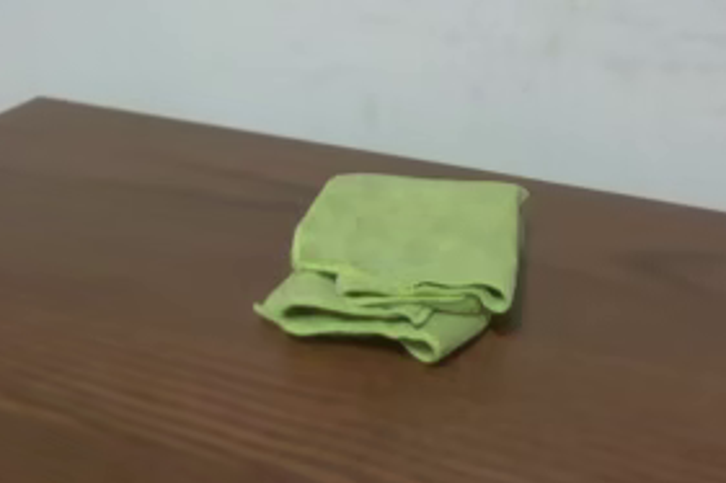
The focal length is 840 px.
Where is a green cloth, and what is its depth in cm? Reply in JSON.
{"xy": [406, 241], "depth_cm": 45.1}
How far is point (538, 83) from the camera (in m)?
0.622
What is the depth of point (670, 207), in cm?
60.2
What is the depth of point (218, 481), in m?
0.347
